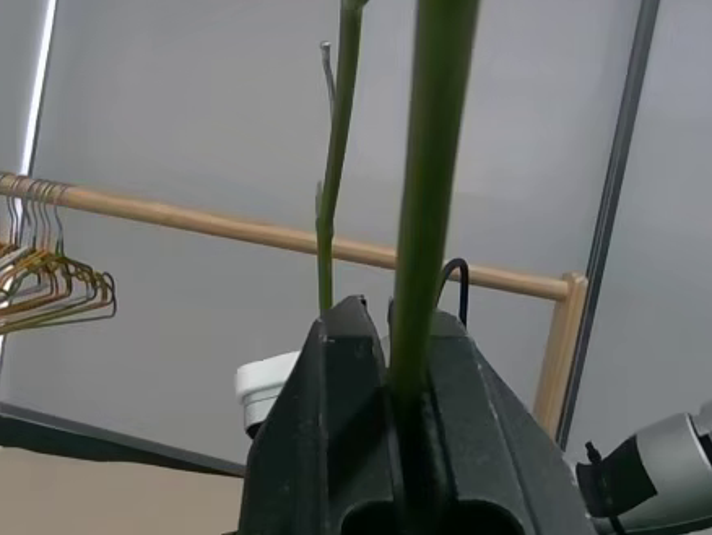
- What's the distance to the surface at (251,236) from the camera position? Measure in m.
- about 0.782 metres
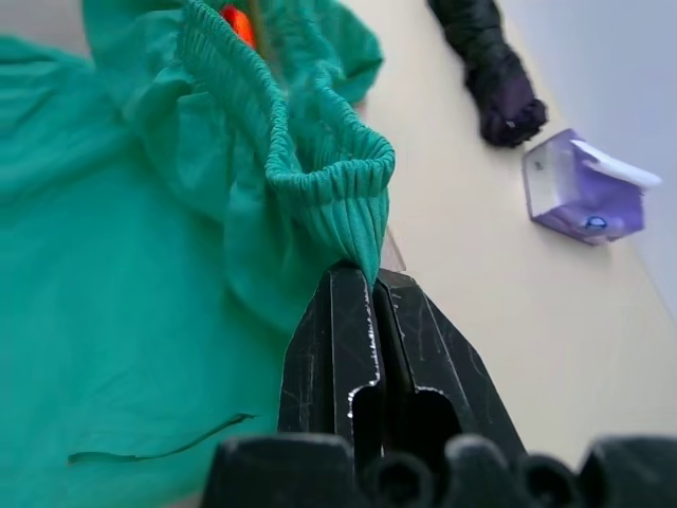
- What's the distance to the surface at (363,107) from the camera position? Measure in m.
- about 0.397 metres
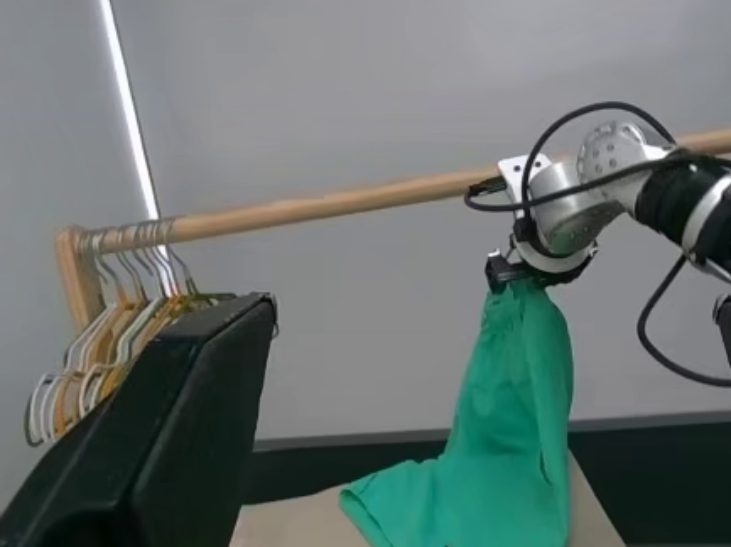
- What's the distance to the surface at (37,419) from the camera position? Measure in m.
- about 0.660 metres
